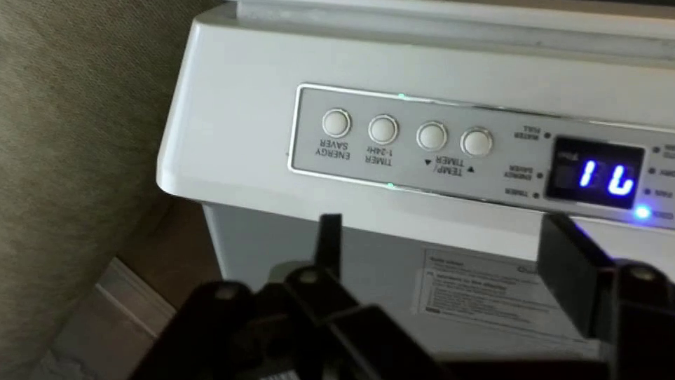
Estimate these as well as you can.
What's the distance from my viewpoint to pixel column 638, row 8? Approx. 254 millimeters
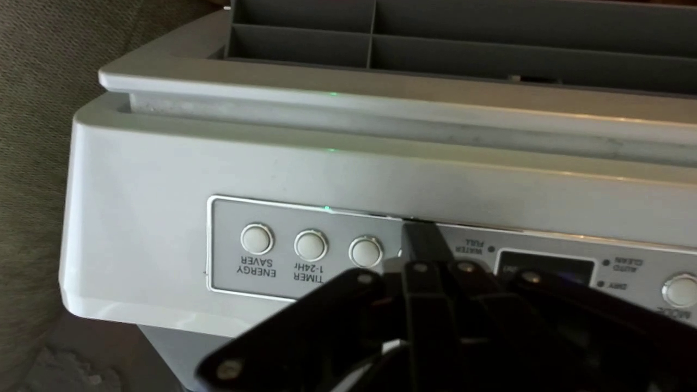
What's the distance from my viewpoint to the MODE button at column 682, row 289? Approx. 172 millimeters
